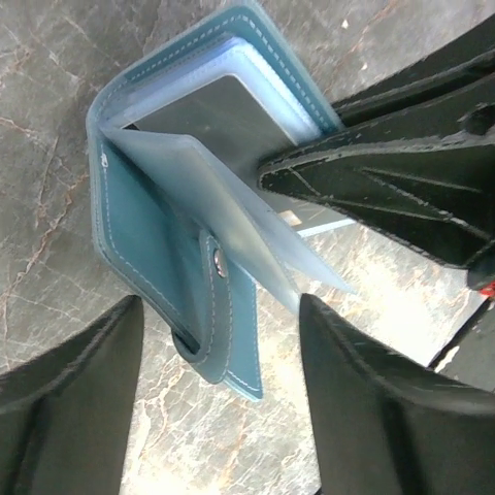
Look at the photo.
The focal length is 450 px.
> How far from the camera would you say the card holder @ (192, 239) is?
Options: 15.6 centimetres | 9.5 centimetres | 25.6 centimetres
15.6 centimetres
> Gripper aimed at the card holder, within 3 centimetres?
Options: No | Yes
Yes
